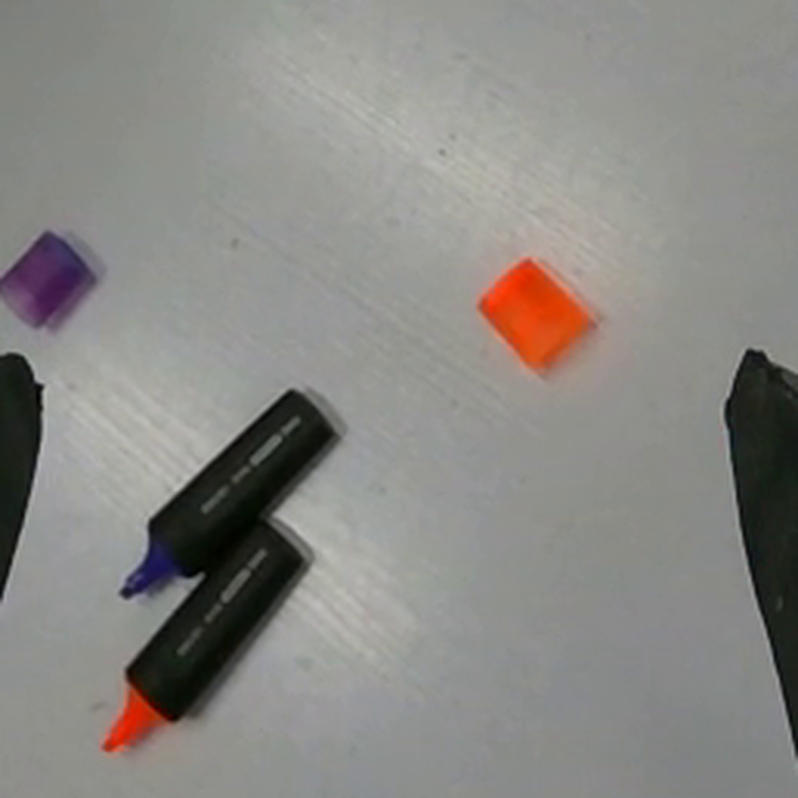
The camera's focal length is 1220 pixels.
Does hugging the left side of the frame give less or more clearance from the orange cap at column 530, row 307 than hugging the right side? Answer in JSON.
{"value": "more"}

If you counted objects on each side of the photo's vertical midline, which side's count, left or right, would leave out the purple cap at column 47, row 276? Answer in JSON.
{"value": "right"}

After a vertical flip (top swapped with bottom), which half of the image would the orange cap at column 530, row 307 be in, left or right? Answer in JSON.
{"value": "right"}

